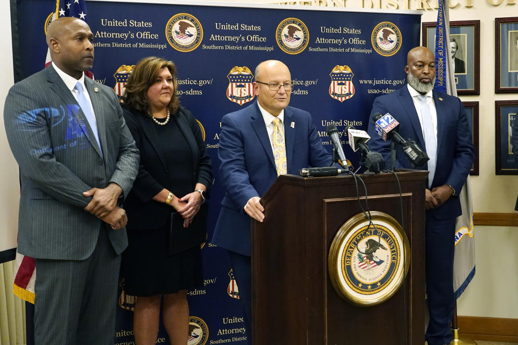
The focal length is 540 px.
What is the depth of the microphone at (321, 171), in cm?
205.9
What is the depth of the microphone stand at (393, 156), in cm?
225.6
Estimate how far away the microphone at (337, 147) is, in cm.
215.4
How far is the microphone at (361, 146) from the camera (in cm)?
214.6
